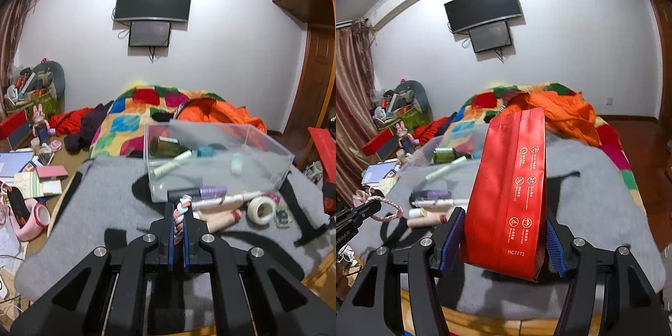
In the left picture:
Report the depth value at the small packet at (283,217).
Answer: 18.7 cm.
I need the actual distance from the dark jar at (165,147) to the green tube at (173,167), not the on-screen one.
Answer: 11.3 cm.
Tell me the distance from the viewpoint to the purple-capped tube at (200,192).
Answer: 21.2 cm.
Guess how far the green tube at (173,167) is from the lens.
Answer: 20.3 cm.
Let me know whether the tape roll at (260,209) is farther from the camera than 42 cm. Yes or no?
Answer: No.
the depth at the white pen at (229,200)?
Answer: 20.4 cm.
